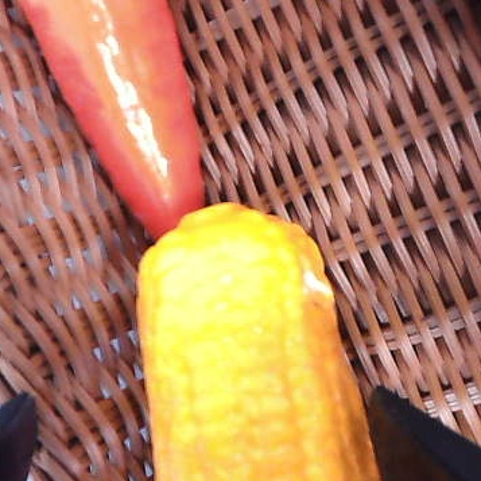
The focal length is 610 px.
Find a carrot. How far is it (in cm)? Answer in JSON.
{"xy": [116, 70], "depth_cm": 13.5}
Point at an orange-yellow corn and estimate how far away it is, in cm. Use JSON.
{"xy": [256, 422], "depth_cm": 11.3}
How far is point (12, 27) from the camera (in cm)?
15.6
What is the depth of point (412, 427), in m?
0.101
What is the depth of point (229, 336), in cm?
11.5
